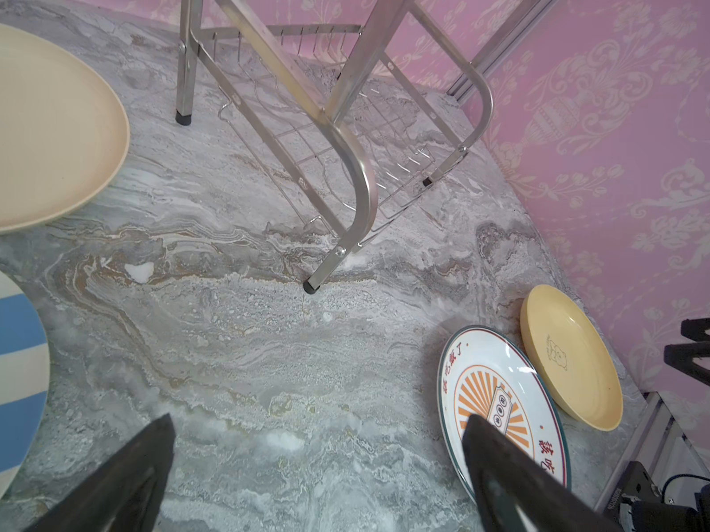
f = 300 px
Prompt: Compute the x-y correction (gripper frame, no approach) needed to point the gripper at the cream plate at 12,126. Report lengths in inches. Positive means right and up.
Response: (-10, 3)

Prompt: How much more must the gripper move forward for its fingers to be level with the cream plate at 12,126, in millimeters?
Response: 212

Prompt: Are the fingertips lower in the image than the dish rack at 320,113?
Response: yes

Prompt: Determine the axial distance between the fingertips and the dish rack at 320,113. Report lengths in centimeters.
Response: 16

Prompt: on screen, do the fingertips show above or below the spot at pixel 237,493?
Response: above

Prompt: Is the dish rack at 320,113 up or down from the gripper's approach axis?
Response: up

